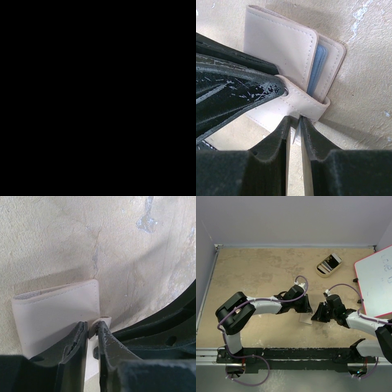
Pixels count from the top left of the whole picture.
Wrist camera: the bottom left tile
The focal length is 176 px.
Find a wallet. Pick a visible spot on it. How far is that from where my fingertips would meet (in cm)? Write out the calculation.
Where the fingertips would meet: pixel (92, 325), depth ≈ 14.8 cm
Wallet: pixel (53, 312), depth ≈ 14.2 cm
Forward = object depth − fingertip depth = 14.2 − 14.8 = -0.6 cm
Right of the fingertips ≈ -3.2 cm
Down from the fingertips ≈ -1.1 cm
Distance = √(forward² + right² + down²) = √((-0.6)² + (-3.2)² + (-1.1)²) = 3.4 cm
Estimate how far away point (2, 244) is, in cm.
11.7
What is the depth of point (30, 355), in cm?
14.0
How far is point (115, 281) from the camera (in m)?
0.19
